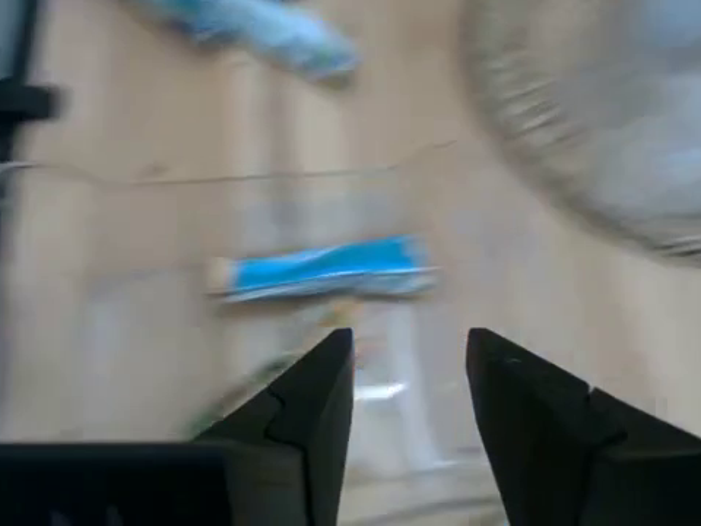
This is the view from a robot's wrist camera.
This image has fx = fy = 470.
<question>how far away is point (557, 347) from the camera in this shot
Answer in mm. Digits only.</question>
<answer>323</answer>
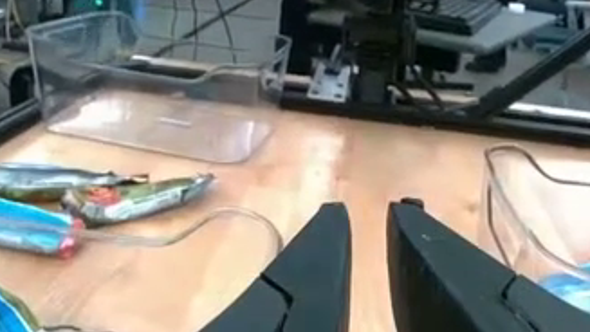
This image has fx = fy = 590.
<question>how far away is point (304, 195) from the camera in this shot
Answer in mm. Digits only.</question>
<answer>551</answer>
